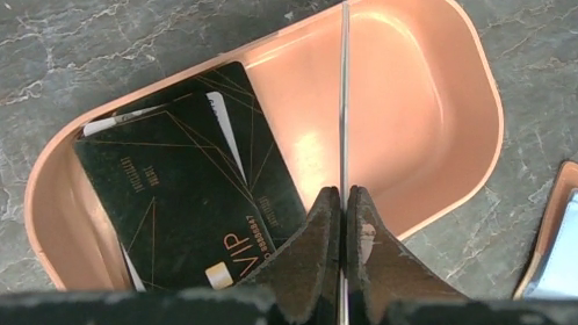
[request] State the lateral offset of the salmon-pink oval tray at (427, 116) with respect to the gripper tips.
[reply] Right by 1.6 inches
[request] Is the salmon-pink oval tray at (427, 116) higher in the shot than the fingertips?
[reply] Yes
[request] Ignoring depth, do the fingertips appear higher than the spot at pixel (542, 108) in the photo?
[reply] No
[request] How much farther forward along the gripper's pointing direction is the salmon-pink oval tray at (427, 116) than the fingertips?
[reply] Roughly 3.6 inches
